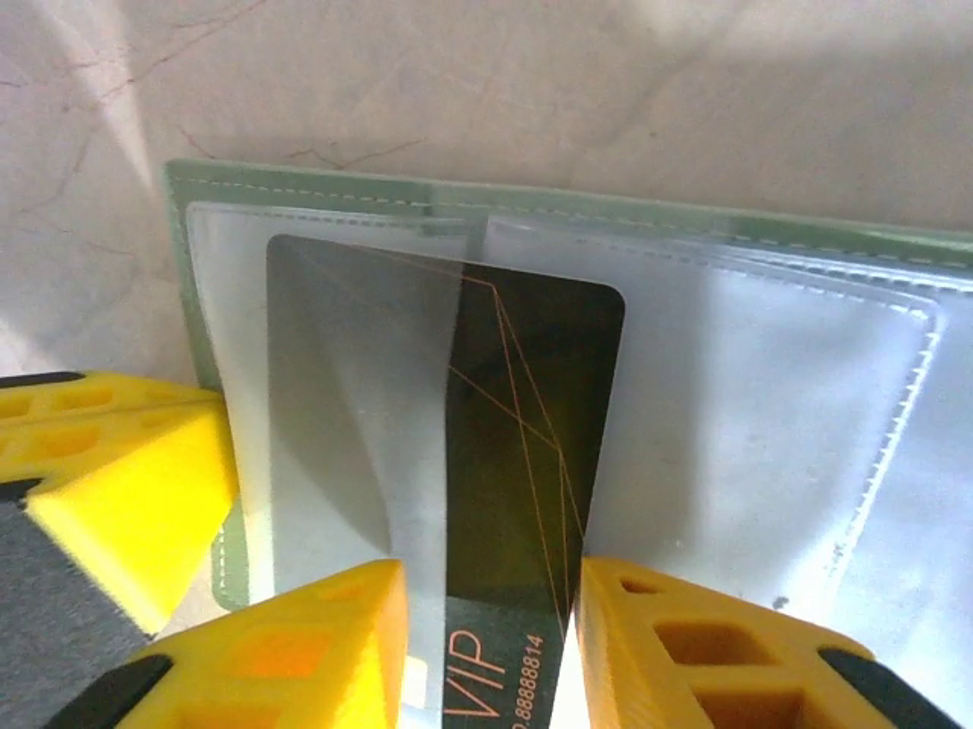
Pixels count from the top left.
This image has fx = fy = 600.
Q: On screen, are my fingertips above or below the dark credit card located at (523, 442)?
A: In the picture, the fingertips are below the dark credit card located at (523, 442).
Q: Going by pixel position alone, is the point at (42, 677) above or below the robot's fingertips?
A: The point at (42, 677) appears below the robot's fingertips in the frame.
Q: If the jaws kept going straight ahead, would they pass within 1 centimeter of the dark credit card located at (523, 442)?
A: nope
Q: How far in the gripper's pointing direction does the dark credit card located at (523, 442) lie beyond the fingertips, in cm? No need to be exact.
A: I'd say 1 centimeter.
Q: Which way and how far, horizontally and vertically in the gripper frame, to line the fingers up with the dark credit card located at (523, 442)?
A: Shift 0.2 inches right and 0.8 inches up.
